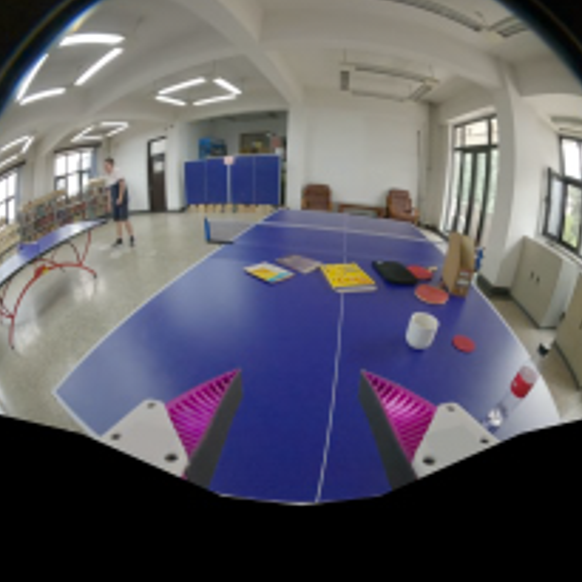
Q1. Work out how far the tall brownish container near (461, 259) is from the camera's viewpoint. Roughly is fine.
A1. 1.04 m

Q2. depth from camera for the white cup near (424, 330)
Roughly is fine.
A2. 0.64 m

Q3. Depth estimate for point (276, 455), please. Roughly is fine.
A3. 0.40 m

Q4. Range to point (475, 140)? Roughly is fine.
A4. 3.41 m

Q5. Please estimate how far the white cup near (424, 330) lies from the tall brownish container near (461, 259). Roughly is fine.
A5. 0.69 m

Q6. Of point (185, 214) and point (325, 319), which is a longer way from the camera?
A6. Point (185, 214)

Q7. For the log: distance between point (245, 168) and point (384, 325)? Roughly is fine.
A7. 6.39 m

